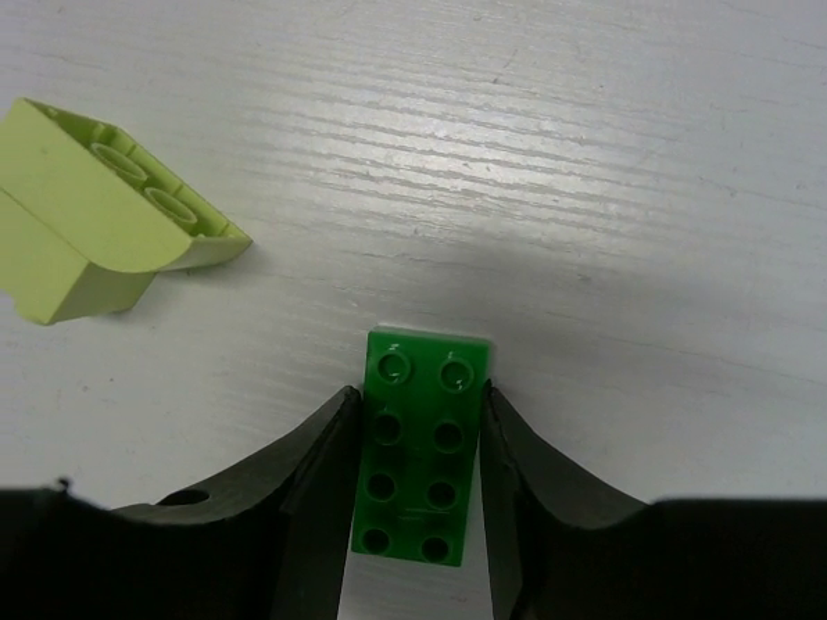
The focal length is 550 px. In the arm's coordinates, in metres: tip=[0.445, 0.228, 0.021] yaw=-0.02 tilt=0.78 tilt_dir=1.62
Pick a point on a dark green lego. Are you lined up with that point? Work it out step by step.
Dark green lego: at (423, 377)
Spot straight below the gripper: (421, 401)
Gap right in the picture ≈ 0.002 m
Gap up in the picture ≈ 0.008 m
Picture right, in the arm's axes = (cos(yaw), sin(yaw)) = (cos(-0.02), sin(-0.02)) = (1.000, -0.020)
Picture up, in the arm's axes = (-sin(yaw), cos(yaw)) = (0.020, 1.000)
Move = gap right × picture right + gap up × picture up = 0.002 × (1.000, -0.020) + 0.008 × (0.020, 1.000) = (0.002, 0.008) m
New position = tip + move = (0.445, 0.228) + (0.002, 0.008) = (0.447, 0.236) m
Distance to move = √(0.002² + 0.008²) = 0.008 m
Lined up (within 0.02 m)? 0.008 < 0.02, so yes
